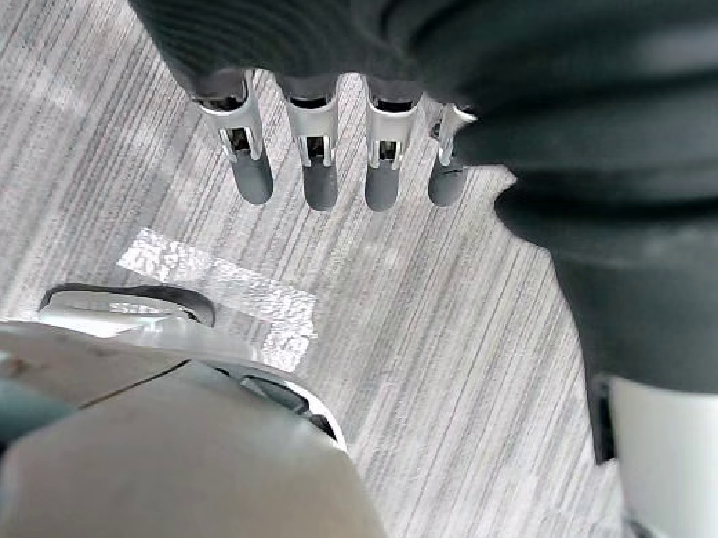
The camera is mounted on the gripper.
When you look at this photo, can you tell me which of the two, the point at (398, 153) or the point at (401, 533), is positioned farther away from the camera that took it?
the point at (401, 533)

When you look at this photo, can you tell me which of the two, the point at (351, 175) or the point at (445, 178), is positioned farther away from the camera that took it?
the point at (351, 175)

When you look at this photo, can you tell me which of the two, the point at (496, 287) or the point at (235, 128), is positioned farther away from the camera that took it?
the point at (496, 287)

